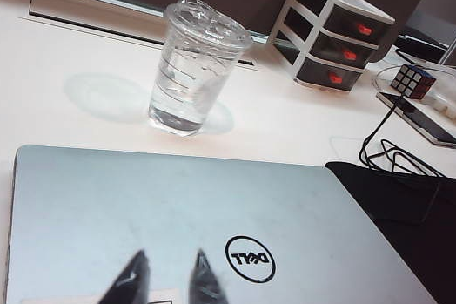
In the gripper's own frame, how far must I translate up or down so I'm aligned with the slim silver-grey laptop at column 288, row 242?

17.0 cm down

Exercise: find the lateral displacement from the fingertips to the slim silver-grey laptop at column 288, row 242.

7.1 cm right

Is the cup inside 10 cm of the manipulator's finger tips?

no

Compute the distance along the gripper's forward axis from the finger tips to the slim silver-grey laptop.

approx. 16.3 cm

